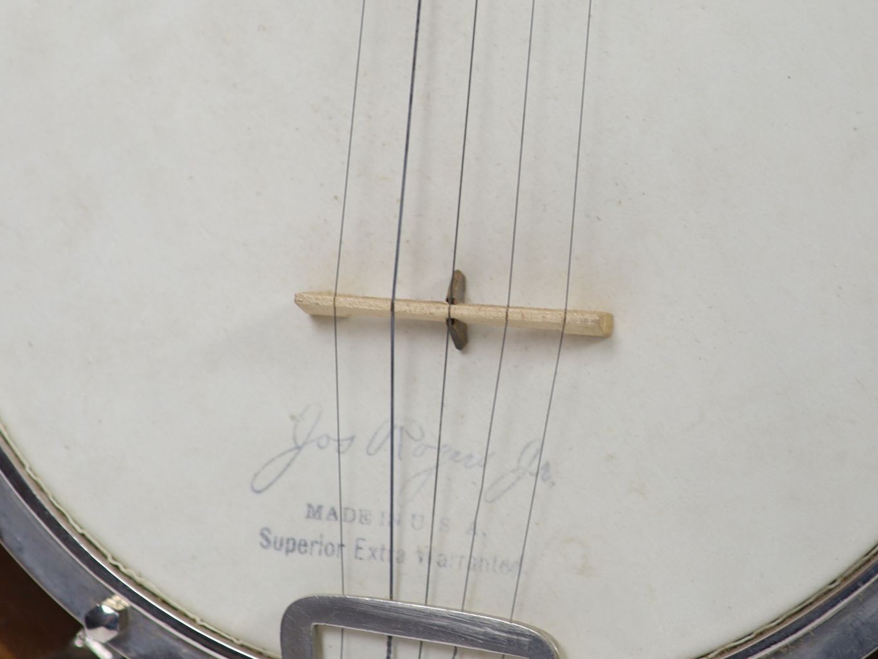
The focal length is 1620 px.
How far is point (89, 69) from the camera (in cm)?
33.3
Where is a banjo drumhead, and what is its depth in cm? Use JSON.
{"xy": [545, 133], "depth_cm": 31.9}
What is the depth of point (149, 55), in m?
0.331
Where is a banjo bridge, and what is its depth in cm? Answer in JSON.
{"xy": [456, 312], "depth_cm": 31.4}
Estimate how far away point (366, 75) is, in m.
0.325
